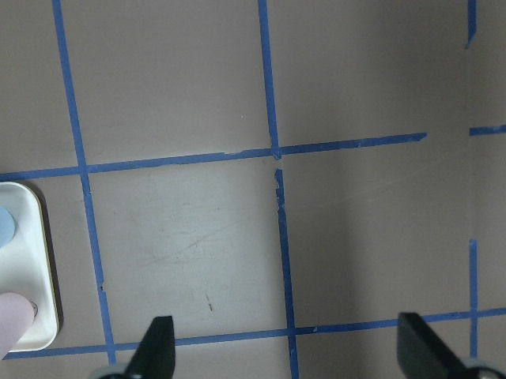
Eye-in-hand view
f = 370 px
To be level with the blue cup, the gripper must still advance 28.5 cm.
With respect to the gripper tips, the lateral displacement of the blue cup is 31.7 cm to the left.
